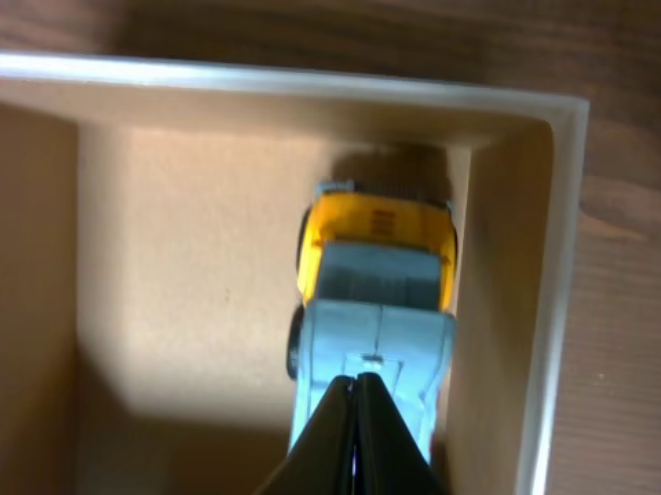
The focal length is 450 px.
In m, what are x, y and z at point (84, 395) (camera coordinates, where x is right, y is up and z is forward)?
(-0.120, -0.072, 0.224)

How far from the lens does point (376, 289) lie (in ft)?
0.455

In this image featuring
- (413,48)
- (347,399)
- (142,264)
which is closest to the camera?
(347,399)

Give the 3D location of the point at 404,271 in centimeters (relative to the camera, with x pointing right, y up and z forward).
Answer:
(2.3, -0.7, 13.8)

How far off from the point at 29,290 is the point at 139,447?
9.6 centimetres

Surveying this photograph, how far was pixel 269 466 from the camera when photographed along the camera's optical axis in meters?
0.221

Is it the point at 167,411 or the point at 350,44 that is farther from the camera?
the point at 167,411

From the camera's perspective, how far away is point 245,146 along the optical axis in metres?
0.203

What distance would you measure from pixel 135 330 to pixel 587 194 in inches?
8.65

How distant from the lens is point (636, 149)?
192 millimetres

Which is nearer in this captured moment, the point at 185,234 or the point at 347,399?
the point at 347,399

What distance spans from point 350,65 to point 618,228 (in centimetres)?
14.2

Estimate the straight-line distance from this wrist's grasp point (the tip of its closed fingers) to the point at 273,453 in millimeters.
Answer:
146

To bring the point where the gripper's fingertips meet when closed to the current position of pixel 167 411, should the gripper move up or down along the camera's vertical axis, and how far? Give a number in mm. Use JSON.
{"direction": "down", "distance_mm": 46}

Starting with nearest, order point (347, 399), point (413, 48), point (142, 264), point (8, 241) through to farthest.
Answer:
1. point (347, 399)
2. point (8, 241)
3. point (413, 48)
4. point (142, 264)

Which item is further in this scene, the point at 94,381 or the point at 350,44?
the point at 94,381

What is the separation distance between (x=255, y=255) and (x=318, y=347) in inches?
3.47

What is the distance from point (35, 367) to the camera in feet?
0.621

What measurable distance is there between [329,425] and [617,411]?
0.198m

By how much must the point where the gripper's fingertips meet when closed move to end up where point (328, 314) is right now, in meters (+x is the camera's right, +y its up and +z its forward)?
(-0.005, 0.015, 0.036)

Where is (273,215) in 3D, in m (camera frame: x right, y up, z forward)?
(-0.026, 0.015, 0.206)

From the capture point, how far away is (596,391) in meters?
0.205

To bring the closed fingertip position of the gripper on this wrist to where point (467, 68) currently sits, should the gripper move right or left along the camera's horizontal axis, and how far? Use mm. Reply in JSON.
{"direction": "right", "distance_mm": 56}

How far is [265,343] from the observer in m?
0.214

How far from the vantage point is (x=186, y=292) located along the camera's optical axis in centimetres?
21.4

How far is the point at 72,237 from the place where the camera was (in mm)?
210

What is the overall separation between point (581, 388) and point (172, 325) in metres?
0.197
